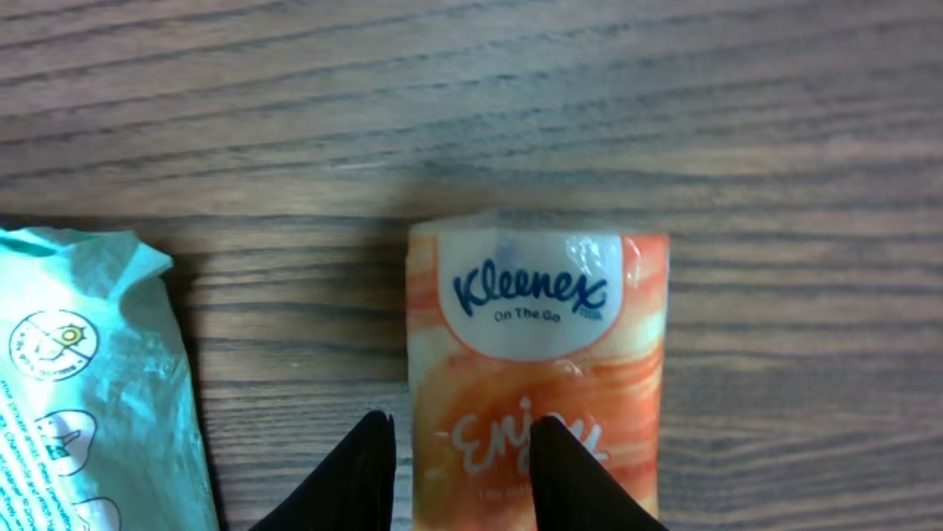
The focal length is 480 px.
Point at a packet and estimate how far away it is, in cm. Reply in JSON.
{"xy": [538, 297], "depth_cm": 8.5}
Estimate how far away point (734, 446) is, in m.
0.12
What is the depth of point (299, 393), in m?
0.12
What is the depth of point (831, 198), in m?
0.11
